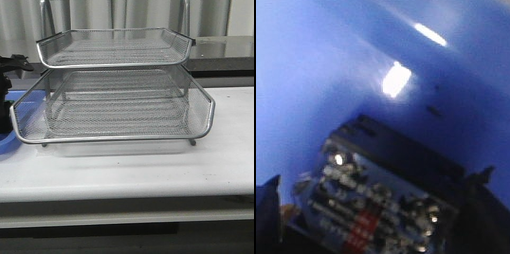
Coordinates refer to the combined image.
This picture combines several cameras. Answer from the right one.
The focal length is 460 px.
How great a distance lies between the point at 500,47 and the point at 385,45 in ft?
0.12

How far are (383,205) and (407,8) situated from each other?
4.3 cm

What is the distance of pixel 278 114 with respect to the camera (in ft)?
0.45

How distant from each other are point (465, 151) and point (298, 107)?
0.163ft

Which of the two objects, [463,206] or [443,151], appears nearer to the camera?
[463,206]

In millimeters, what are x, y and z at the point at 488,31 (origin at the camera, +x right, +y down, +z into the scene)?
(22, -20, 96)

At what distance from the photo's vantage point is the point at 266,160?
14.2cm

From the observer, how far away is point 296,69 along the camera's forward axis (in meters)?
0.13

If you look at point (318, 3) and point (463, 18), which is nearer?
point (463, 18)

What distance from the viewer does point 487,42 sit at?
0.317 feet

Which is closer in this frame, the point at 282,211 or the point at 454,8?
the point at 454,8

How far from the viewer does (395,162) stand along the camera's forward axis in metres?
0.11

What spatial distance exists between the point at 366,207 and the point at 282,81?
5.0 cm

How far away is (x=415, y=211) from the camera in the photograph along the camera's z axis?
10.4 cm

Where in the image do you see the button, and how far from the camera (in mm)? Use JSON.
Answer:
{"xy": [378, 215], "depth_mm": 105}

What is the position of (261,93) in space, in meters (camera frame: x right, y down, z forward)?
(-0.036, -0.010, 0.137)

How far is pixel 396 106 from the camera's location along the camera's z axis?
130mm

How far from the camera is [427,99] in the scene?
0.13 m
